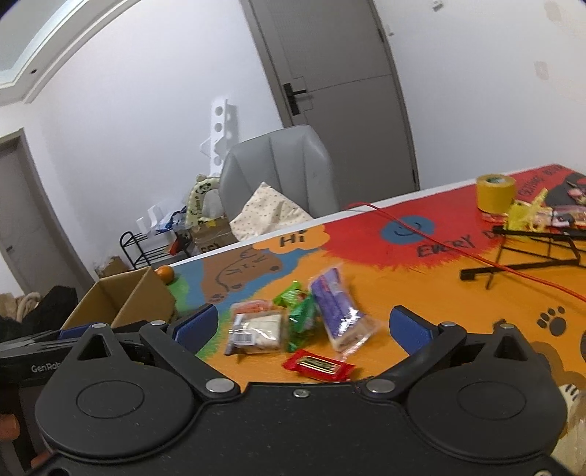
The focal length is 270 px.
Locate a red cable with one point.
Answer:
[476,256]

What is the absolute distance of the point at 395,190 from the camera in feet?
6.59

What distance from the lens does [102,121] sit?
1697 millimetres

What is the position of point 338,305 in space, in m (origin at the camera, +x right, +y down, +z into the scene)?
(0.042, 0.071, 0.299)

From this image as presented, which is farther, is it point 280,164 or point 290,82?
point 290,82

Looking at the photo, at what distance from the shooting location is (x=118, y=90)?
5.203ft

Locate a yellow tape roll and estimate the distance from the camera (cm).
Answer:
(495, 193), 37.8 cm

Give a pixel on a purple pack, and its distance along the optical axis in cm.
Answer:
[338,311], 29.3 cm

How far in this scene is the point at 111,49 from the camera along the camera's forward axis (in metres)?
1.40

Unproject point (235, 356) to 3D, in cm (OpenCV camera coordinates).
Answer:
(-8.3, 14.5, 32.1)

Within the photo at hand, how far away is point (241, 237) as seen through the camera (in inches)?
41.22

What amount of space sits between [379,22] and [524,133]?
139.6 centimetres

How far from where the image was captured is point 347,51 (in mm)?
1521

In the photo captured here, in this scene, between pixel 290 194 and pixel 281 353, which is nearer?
pixel 281 353

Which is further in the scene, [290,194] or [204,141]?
[204,141]

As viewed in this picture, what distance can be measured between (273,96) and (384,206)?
1510mm

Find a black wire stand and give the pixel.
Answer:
(530, 252)

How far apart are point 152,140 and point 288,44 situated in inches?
48.66

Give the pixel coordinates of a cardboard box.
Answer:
(121, 300)

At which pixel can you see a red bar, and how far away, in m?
[316,364], 0.257 m

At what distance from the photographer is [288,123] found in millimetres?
1782

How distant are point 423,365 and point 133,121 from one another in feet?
7.76

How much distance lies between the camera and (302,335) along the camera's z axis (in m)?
0.30
